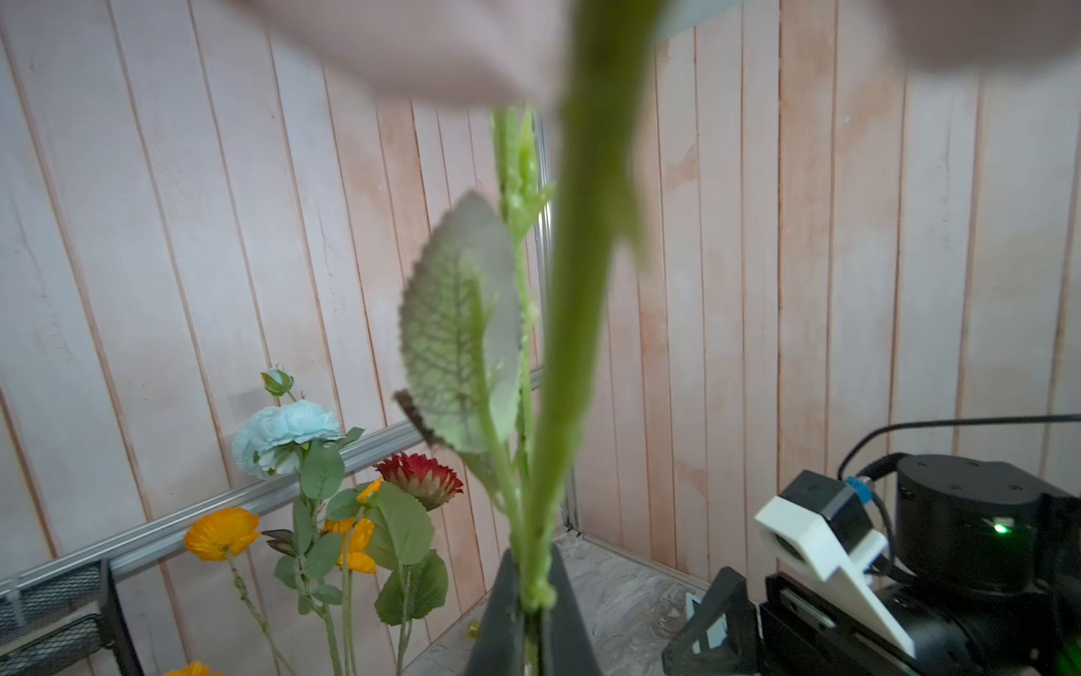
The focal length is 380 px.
Prompt: Does the orange bloom @ x=223, y=531 stretch wider than 80mm?
Response: no

Prompt: What depth would a depth sensor at the camera report for the orange bloom @ x=223, y=531?
Response: 371mm from the camera.

